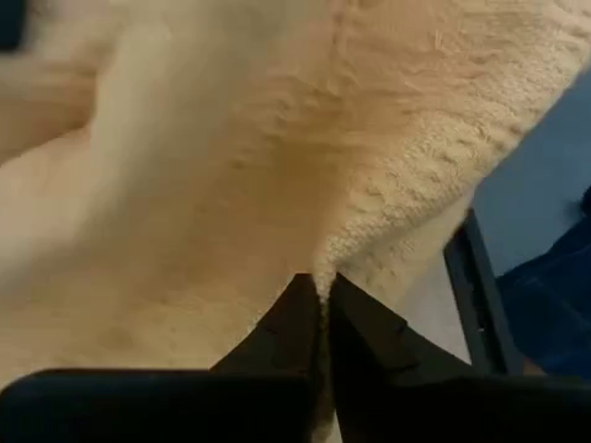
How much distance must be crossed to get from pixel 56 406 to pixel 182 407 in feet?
0.038

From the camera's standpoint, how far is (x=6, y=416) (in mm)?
35

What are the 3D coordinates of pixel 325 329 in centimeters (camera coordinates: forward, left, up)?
(9.1, -0.7, -2.4)

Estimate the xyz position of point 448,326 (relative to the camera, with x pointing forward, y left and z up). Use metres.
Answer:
(0.179, -0.067, -0.047)

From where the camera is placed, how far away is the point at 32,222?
0.143m

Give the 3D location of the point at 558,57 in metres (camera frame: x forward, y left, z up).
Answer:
(0.135, -0.085, 0.054)

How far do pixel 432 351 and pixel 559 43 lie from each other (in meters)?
0.124

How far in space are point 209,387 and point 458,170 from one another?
0.100 meters

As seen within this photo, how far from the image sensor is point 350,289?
9.4cm

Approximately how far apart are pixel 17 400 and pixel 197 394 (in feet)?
0.055

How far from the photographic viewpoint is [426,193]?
11.0cm

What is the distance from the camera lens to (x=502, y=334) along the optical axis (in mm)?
180

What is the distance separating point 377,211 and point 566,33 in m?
0.093

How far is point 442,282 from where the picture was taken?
19.2cm

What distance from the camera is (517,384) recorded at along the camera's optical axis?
3.5cm

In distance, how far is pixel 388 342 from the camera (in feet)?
0.221

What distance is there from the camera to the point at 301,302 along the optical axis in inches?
3.35
